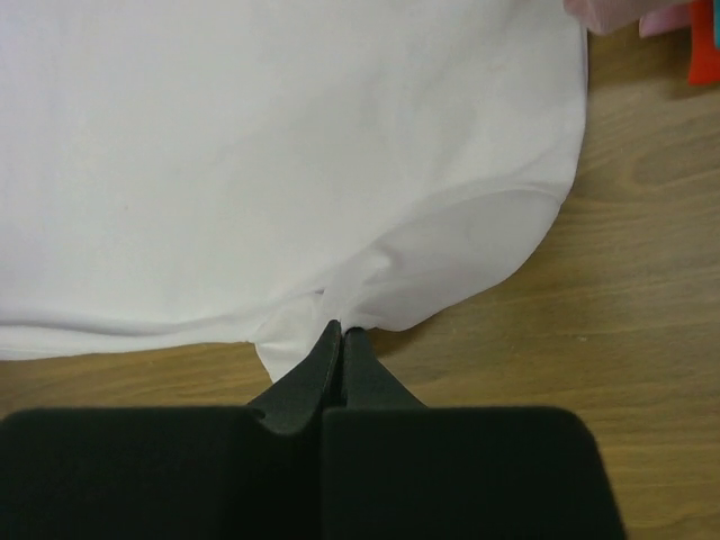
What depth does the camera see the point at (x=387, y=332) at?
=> Maybe 9.4in.
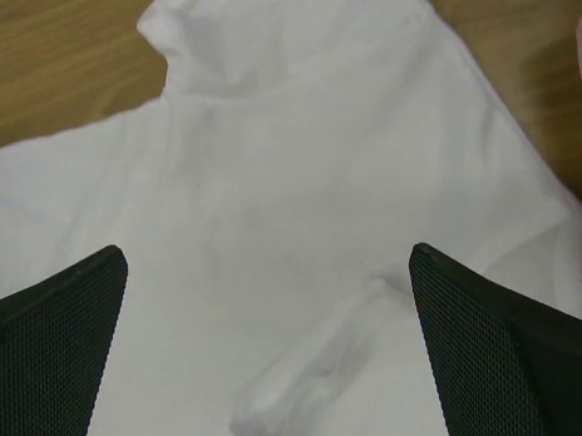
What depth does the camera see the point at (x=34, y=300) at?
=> Maybe 4.0in.
